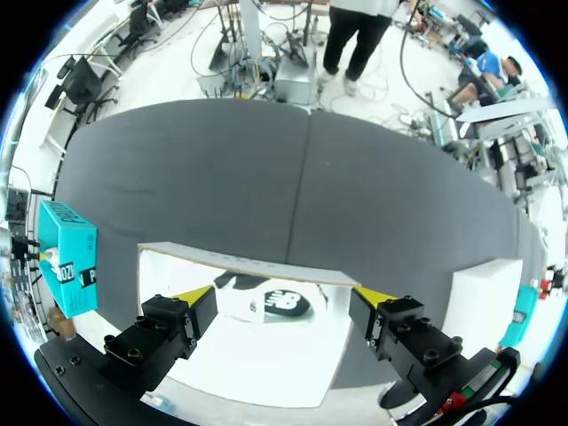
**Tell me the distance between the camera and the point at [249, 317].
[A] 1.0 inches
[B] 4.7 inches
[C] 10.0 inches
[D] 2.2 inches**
C

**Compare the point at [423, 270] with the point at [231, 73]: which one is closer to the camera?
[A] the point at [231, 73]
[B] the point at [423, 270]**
B

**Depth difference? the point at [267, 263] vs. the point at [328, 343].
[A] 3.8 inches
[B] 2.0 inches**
A

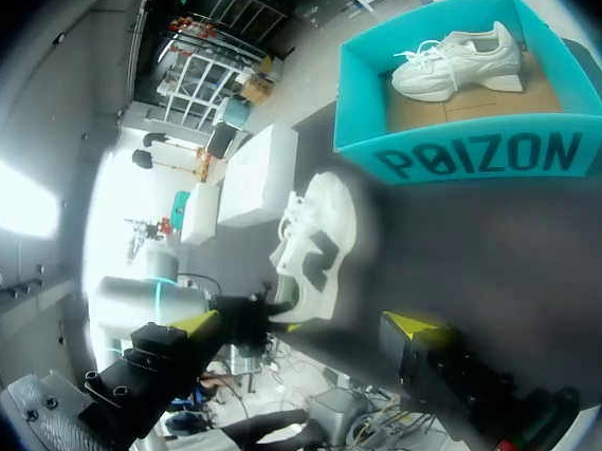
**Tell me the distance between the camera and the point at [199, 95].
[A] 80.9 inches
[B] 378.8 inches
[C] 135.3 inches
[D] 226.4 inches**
C

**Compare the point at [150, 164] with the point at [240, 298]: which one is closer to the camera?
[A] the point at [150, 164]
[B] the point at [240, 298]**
B

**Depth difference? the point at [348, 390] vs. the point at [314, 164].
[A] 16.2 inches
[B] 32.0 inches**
A

